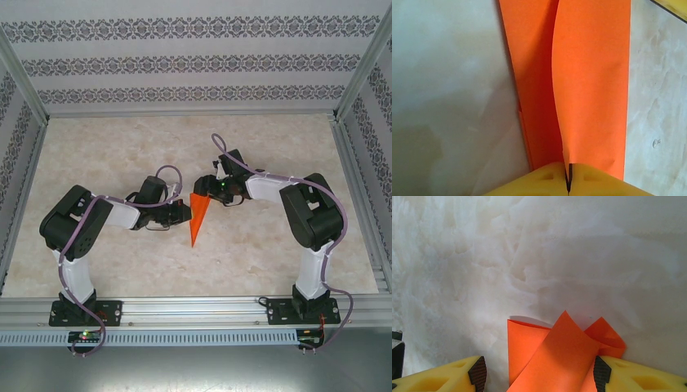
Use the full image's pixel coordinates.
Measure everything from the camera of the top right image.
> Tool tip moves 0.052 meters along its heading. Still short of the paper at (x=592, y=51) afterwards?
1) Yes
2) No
2) No
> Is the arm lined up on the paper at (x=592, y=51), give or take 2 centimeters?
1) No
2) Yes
1) No
